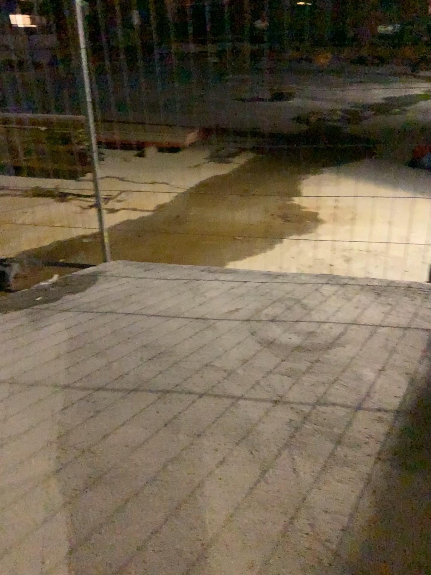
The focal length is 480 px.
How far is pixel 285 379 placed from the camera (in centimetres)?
212

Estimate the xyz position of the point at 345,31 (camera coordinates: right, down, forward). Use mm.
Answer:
(682, -1298, 2482)

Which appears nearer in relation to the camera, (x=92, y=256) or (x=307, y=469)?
(x=307, y=469)

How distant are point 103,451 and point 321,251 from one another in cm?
254

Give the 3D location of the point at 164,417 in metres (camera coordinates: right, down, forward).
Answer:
(-0.21, 0.56, 1.96)

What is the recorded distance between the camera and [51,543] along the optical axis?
1507 millimetres

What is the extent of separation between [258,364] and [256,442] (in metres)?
0.49

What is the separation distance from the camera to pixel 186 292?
2939 millimetres

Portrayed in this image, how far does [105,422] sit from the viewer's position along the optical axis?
1.96 meters

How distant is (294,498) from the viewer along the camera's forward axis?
157 centimetres

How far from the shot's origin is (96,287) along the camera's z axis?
3086mm

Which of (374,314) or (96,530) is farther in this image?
(374,314)

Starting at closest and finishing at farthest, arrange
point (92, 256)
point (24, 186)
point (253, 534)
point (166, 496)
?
point (253, 534), point (166, 496), point (24, 186), point (92, 256)

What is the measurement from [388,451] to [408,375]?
0.47 metres

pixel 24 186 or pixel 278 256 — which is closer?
pixel 24 186

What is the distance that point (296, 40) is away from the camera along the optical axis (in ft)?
8.33

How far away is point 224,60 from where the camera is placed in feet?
8.82

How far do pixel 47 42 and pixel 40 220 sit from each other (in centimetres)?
117

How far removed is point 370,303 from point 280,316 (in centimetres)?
51

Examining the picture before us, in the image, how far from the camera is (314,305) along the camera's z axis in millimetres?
2660

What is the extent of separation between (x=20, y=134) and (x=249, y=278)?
1.82m

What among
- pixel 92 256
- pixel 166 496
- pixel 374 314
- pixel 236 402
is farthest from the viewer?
pixel 92 256

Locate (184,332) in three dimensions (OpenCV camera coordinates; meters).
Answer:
(-0.16, 0.27, 2.53)
